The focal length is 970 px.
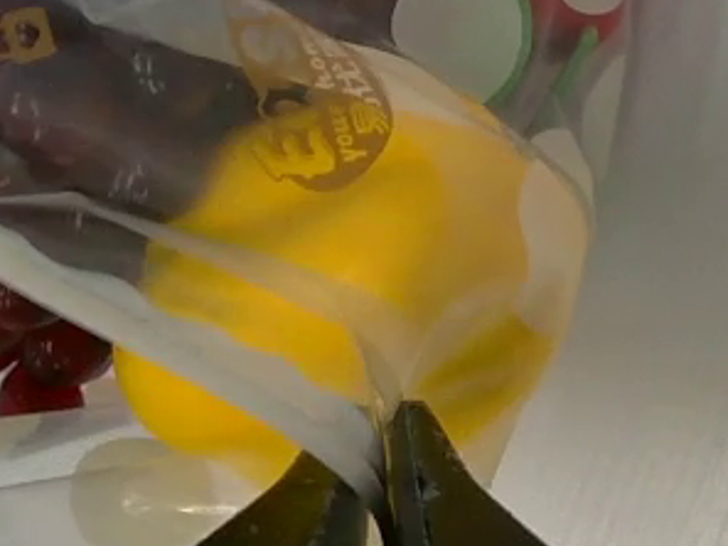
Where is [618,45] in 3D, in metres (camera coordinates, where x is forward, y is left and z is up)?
(0.249, -0.066, 0.059)

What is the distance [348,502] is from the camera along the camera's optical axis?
0.338 ft

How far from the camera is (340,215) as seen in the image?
0.152 m

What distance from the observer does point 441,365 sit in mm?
151

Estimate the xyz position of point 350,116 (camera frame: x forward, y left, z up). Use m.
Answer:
(0.160, 0.002, 0.026)

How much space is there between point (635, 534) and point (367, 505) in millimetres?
161

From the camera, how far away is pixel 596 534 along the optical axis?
0.252m

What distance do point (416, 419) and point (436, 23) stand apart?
0.105m

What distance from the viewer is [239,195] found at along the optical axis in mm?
157

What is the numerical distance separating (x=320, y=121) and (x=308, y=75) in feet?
0.034

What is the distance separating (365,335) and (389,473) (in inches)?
1.35

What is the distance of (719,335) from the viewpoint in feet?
0.778

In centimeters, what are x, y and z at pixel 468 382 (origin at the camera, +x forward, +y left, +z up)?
(15.6, -1.7, -1.8)

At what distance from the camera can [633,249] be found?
252 mm

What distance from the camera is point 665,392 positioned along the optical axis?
244mm

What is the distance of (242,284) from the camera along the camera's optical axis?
0.150 m

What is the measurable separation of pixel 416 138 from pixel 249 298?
38 mm
